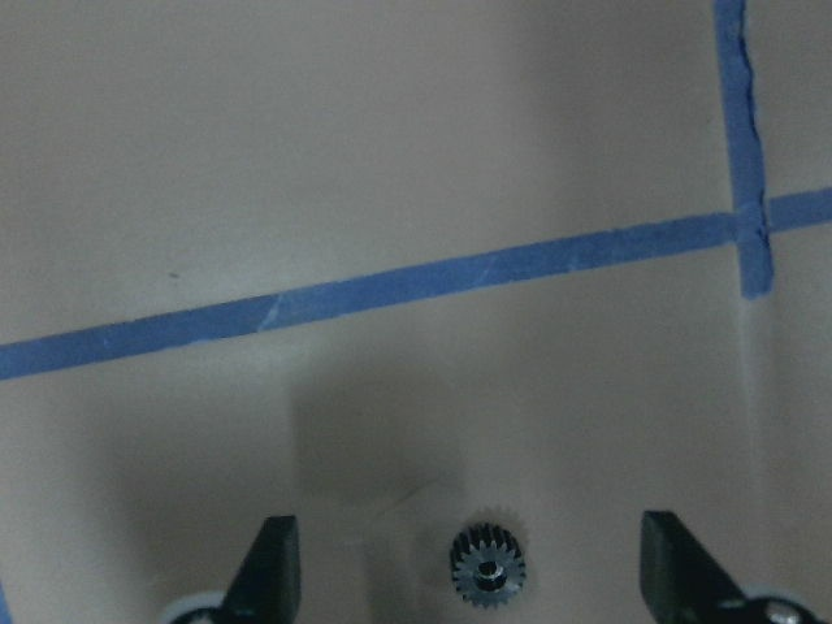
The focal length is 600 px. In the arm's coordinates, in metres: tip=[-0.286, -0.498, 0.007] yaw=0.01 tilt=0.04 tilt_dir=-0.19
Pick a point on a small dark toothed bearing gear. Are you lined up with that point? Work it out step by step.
Small dark toothed bearing gear: at (486, 567)
Going straight down, the gripper lands at: (458, 496)
Gap right in the image ~ 0.008 m
Gap up in the image ~ -0.020 m
Image right, in the arm's axes = (cos(yaw), sin(yaw)) = (cos(0.01), sin(0.01)) = (1.000, 0.010)
Image up, in the arm's axes = (-sin(yaw), cos(yaw)) = (-0.010, 1.000)
Move = gap right * image right + gap up * image up = 0.008 * (1.000, 0.010) + (-0.020) * (-0.010, 1.000) = (0.008, -0.020) m
Goal = tip + move = (-0.286, -0.498) + (0.008, -0.020) = (-0.278, -0.518) m
Length of the move = sqrt(0.008**2 + (-0.020)**2) = 0.022 m
Lined up (within 0.02 m)? 0.022 >= 0.02, so no
